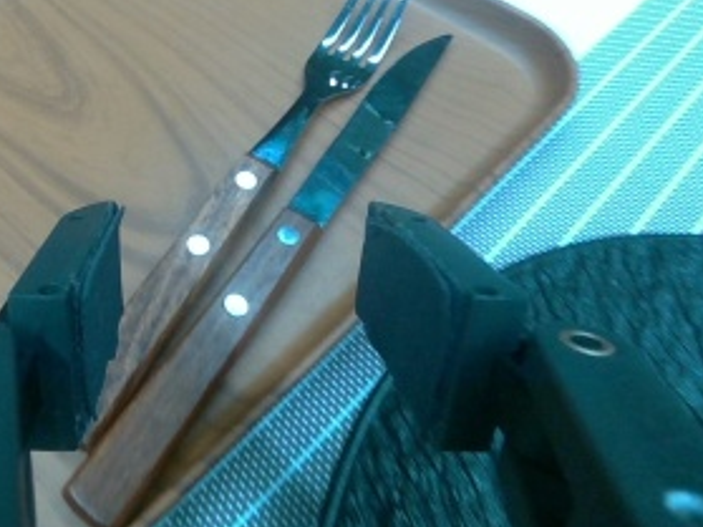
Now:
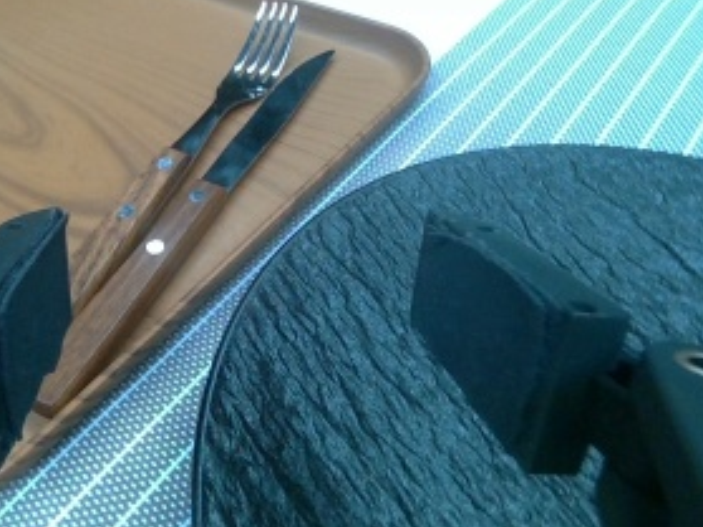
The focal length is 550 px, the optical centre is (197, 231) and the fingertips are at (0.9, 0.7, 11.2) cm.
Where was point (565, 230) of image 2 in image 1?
out of view
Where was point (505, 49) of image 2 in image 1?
[654, 63]
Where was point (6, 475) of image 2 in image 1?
out of view
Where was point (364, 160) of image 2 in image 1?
[482, 197]
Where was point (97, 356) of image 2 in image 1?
[164, 458]
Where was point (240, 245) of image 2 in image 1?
[338, 309]
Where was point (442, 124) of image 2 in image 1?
[579, 158]
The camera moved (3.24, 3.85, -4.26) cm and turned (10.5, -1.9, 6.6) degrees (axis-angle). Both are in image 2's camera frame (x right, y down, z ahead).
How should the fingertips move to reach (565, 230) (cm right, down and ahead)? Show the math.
Match in image 1: out of view, so can't triangulate
Depth by eye ≈ 16.5 cm
Right of the camera ≈ 11.2 cm
Down from the camera ≈ 0.0 cm
From the fingertips = (right, down, depth) - fingertips = (11.2, 0.0, 16.5) - (0.9, 0.7, 11.2) = (10.3, -0.7, 5.3) cm
Between the fingers? no
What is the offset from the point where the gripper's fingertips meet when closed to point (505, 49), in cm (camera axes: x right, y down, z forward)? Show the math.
Match in image 1: (654, 63)
Lens distortion: small
Without the rotation = (654, 63) rotated by (-10.5, 1.9, -6.6) degrees = (647, 115)
Parallax in x = 647 - 505 = 142 px
Pixels from centre = 647 - 197 = 450 px
Depth = (focal length × move right - pixels from centre × move ahead) / parallax = (550 × 3.24 - 450 × (-4.26)) / 142 = (1782 - (-1917)) / 142 = 3699 / 142 = 26.0 cm
Right of the camera ≈ 14.6 cm
Down from the camera ≈ -8.8 cm
From the fingertips = (right, down, depth) - fingertips = (14.6, -8.8, 26.0) - (0.9, 0.7, 11.2) = (13.7, -9.5, 14.8) cm
Between the fingers? no
